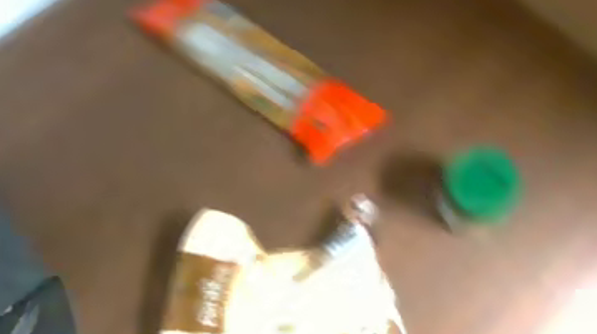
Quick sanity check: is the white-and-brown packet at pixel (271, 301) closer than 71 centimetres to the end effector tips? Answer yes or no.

yes

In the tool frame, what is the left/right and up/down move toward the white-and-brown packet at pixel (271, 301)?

left 7.9 centimetres / down 28.8 centimetres

